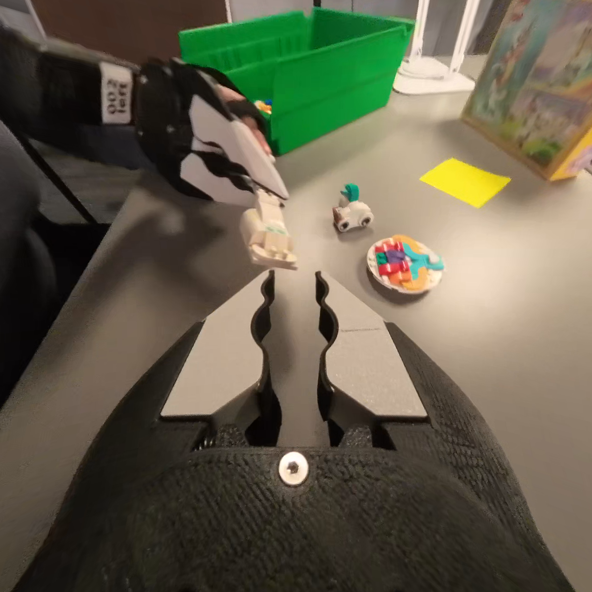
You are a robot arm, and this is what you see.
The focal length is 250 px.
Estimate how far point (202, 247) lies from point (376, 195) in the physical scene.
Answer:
21.0 cm.
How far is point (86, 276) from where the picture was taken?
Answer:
22.9 cm.
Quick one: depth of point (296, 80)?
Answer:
29.0 cm.
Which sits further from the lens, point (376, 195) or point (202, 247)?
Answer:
Point (376, 195).
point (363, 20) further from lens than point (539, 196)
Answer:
Yep.
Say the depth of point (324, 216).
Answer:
27.7 cm.
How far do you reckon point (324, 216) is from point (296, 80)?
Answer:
16.7 cm.
